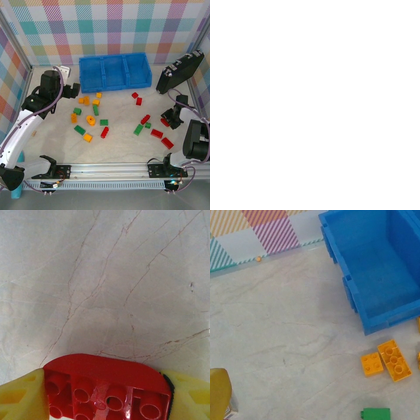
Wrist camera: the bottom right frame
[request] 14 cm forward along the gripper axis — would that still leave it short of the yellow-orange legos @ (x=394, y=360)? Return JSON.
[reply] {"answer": true}
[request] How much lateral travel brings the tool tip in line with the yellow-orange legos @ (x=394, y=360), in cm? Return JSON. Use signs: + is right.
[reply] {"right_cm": 8.4}
